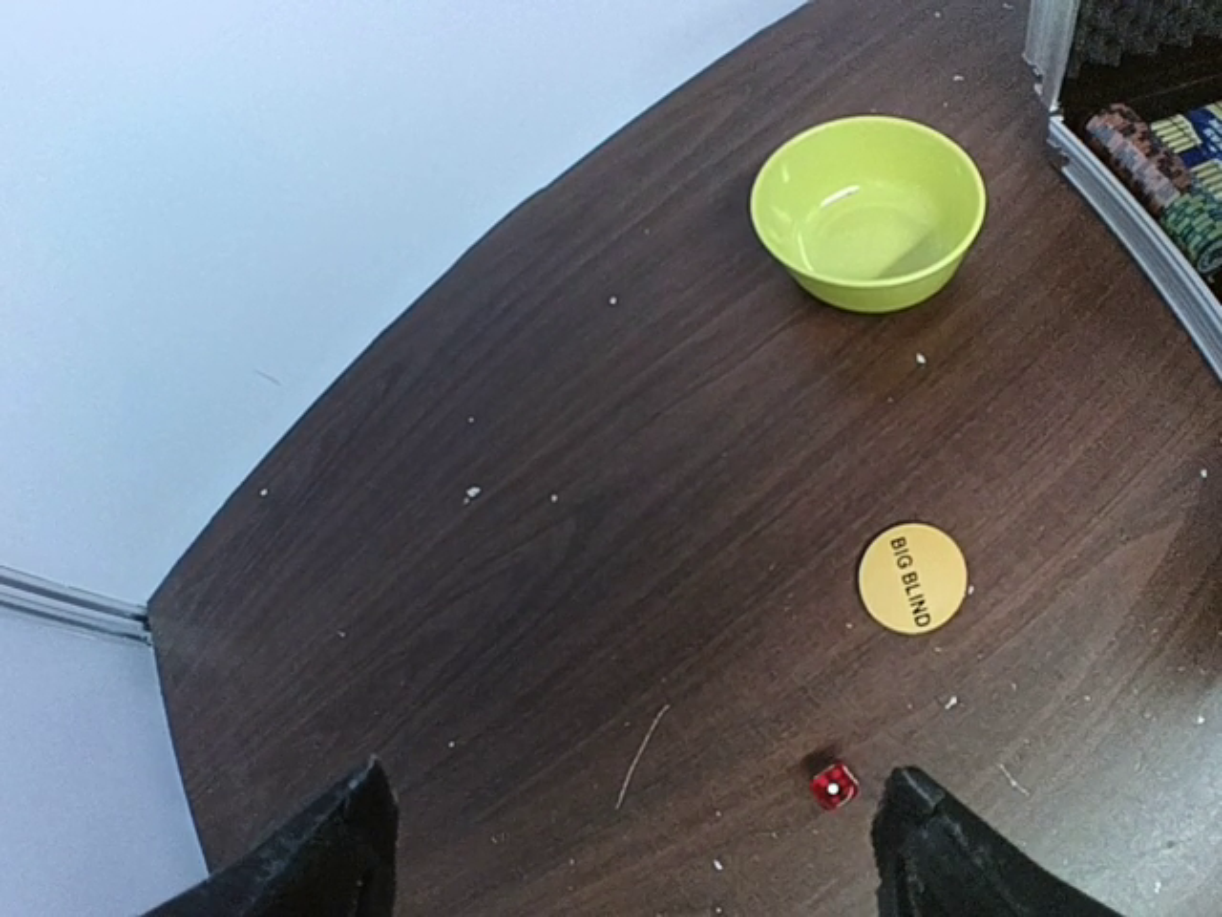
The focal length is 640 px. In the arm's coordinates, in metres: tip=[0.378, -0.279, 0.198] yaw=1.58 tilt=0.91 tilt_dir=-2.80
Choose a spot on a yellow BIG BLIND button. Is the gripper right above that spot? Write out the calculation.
Yellow BIG BLIND button: pixel (913, 568)
Where the gripper would land: (798, 766)
Offset right in the image: about 0.056 m
Offset up in the image: about 0.080 m
Image right, in the arm's axes = (cos(yaw), sin(yaw)) = (cos(1.58), sin(1.58)) = (-0.009, 1.000)
Image up, in the arm's axes = (-sin(yaw), cos(yaw)) = (-1.000, -0.009)
Move = offset right * image right + offset up * image up = 0.056 * (-0.009, 1.000) + 0.080 * (-1.000, -0.009) = (-0.081, 0.055) m
Target = tip + move = (0.378, -0.279) + (-0.081, 0.055) = (0.297, -0.224) m
Distance to move = sqrt((-0.081)^2 + 0.055^2) = 0.098 m
Lined up (within 0.02 m)? 0.098 >= 0.02, so no
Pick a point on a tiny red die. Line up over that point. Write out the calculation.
Tiny red die: pixel (833, 784)
Where the gripper would land: (798, 766)
Offset right in the image: about 0.015 m
Offset up in the image: about -0.008 m
Image right, in the arm's axes = (cos(yaw), sin(yaw)) = (cos(1.58), sin(1.58)) = (-0.009, 1.000)
Image up, in the arm's axes = (-sin(yaw), cos(yaw)) = (-1.000, -0.009)
Move = offset right * image right + offset up * image up = 0.015 * (-0.009, 1.000) + (-0.008) * (-1.000, -0.009) = (0.008, 0.015) m
Target = tip + move = (0.378, -0.279) + (0.008, 0.015) = (0.386, -0.264) m
Distance to move = sqrt(0.008^2 + 0.015^2) = 0.017 m
Lined up before moving (within 0.02 m)? 0.017 < 0.02, so yes
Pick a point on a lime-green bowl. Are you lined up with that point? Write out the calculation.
Lime-green bowl: pixel (867, 205)
Where the gripper would land: (798, 766)
Offset right in the image: about 0.071 m
Offset up in the image: about 0.272 m
Image right, in the arm's axes = (cos(yaw), sin(yaw)) = (cos(1.58), sin(1.58)) = (-0.009, 1.000)
Image up, in the arm's axes = (-sin(yaw), cos(yaw)) = (-1.000, -0.009)
Move = offset right * image right + offset up * image up = 0.071 * (-0.009, 1.000) + 0.272 * (-1.000, -0.009) = (-0.273, 0.069) m
Target = tip + move = (0.378, -0.279) + (-0.273, 0.069) = (0.105, -0.210) m
Distance to move = sqrt((-0.273)^2 + 0.069^2) = 0.282 m
Lined up (within 0.02 m)? 0.282 >= 0.02, so no
